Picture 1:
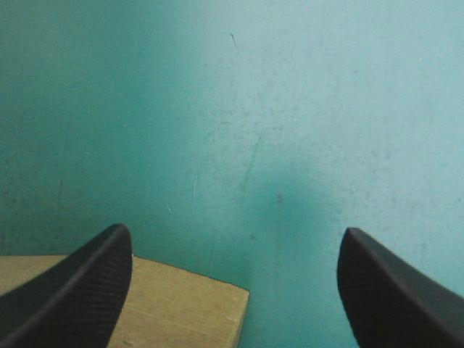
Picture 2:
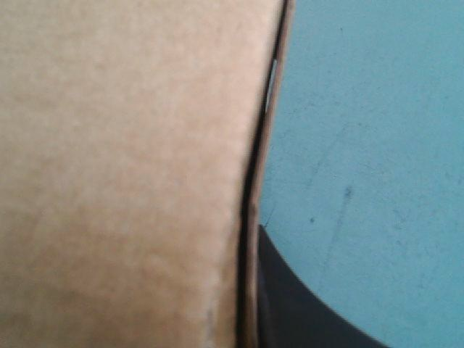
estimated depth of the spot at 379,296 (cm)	27.4
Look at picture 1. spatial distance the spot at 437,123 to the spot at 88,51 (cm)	29.7
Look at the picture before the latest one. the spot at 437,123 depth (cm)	27.6
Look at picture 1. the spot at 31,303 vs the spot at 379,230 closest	spot at 31,303
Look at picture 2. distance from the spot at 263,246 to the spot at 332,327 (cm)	3.7
